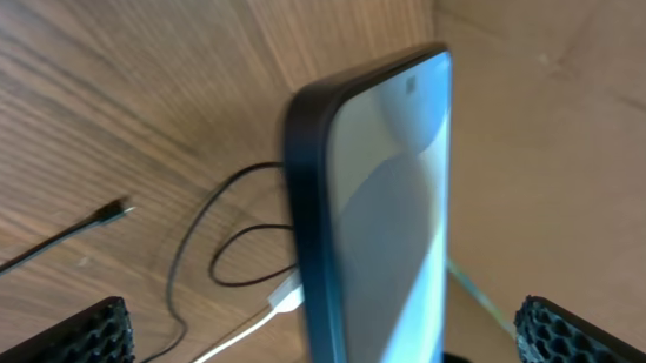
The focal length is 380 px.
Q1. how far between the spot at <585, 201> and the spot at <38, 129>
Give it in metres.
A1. It's about 0.468 metres.

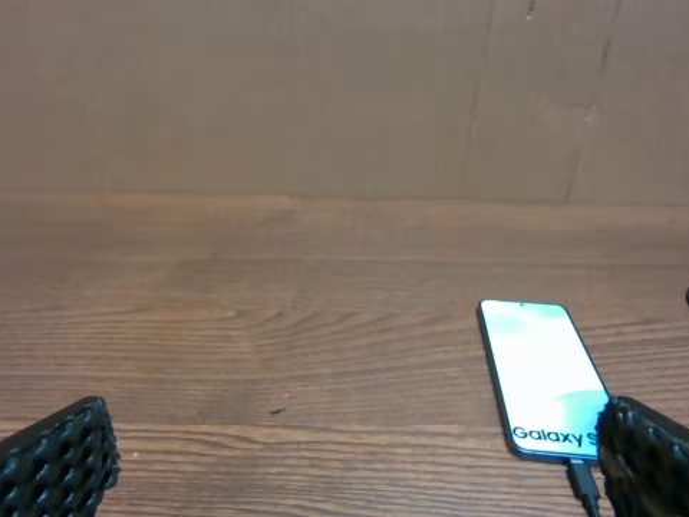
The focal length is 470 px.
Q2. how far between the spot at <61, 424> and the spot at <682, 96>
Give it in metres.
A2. It's about 0.714 metres.

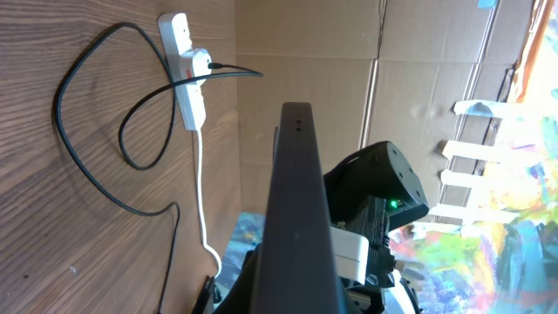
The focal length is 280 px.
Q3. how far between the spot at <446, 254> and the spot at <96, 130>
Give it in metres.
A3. It's about 1.337 metres.

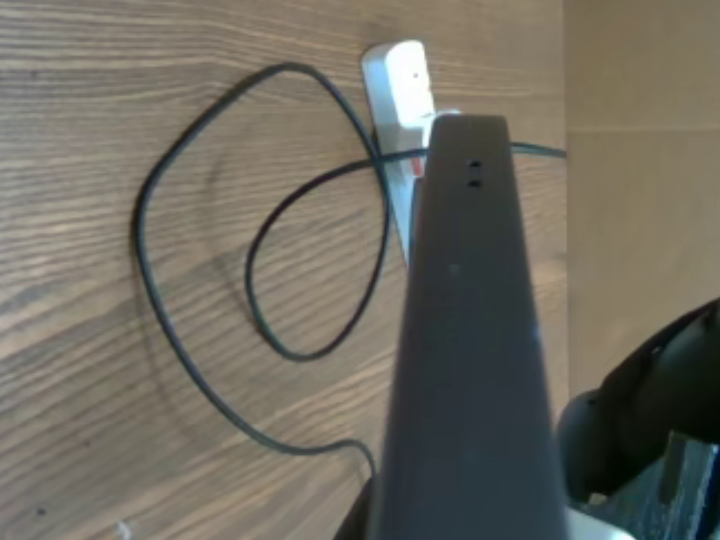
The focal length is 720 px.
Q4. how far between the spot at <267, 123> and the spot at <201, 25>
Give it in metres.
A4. It's about 0.074 metres.

